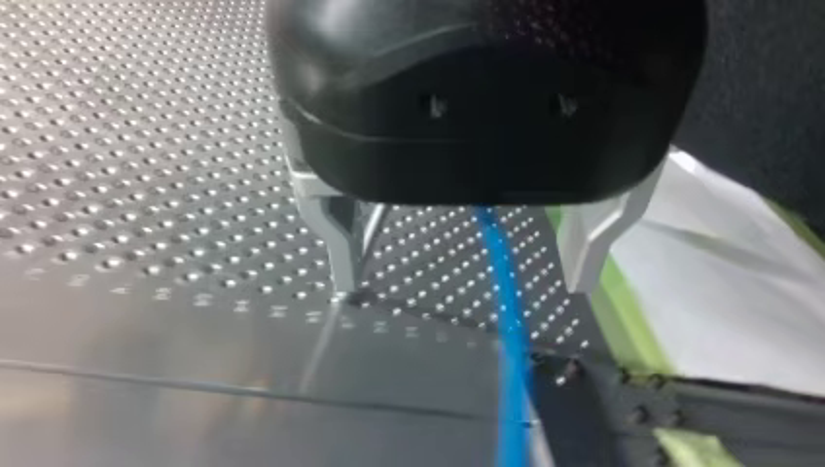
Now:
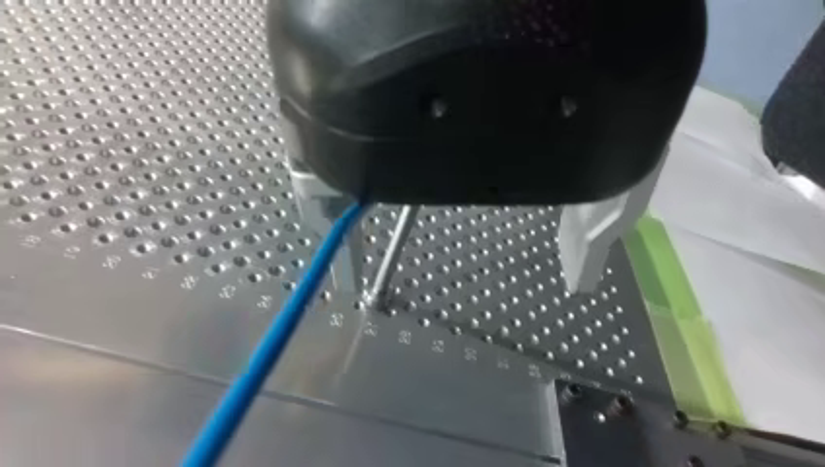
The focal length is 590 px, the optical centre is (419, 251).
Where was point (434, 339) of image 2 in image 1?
[407, 326]
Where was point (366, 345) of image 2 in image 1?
[343, 337]
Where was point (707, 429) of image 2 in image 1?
[645, 381]
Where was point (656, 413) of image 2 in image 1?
[602, 371]
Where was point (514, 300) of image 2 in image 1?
[470, 283]
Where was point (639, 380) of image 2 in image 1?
[584, 344]
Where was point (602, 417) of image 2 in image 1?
[561, 380]
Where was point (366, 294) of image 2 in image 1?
[337, 290]
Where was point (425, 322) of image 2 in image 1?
[395, 311]
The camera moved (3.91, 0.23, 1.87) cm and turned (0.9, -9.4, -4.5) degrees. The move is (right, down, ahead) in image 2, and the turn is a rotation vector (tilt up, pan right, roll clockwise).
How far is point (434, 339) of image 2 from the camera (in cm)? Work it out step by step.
In image 1: (407, 326)
Lens distortion: small
Without the rotation = (407, 326) rotated by (-0.9, 9.4, 4.5) degrees = (498, 339)
Shift in x = 498 - 434 = 64 px
Pixels from centre = 498 - 419 = 79 px
Depth = (focal length * move right - pixels from centre * move ahead) / shift = (590 * 3.91 - 79 * 1.87) / 64 = (2306.9 - 147.73) / 64 = 2159.17 / 64 = 33.7 cm
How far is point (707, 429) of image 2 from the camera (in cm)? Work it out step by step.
In image 1: (645, 381)
Lens distortion: small
Without the rotation = (645, 381) rotated by (-0.9, 9.4, 4.5) degrees = (753, 425)
Shift in x = 753 - 707 = 46 px
Pixels from centre = 753 - 419 = 334 px
Depth = (focal length * move right - pixels from centre * move ahead) / shift = (590 * 3.91 - 334 * 1.87) / 46 = (2306.9 - 624.58) / 46 = 1682.32 / 46 = 36.6 cm
